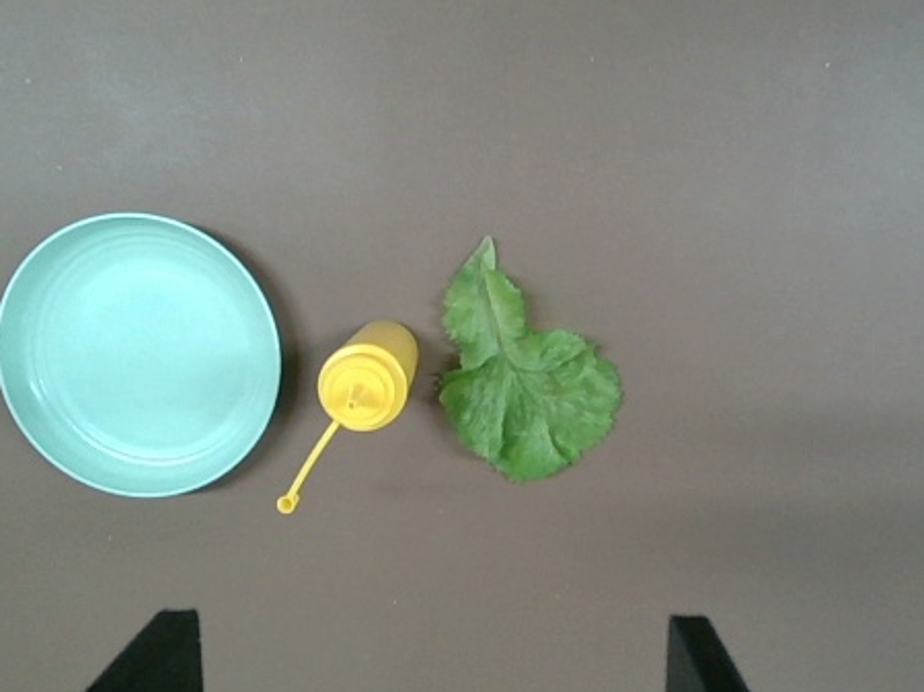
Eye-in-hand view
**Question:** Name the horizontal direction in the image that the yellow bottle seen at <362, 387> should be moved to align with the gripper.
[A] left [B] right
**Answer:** [B] right

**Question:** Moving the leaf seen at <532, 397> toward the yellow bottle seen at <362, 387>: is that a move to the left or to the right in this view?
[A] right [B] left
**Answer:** [B] left

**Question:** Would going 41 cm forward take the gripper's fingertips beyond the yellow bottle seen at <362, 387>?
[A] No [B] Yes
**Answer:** [B] Yes

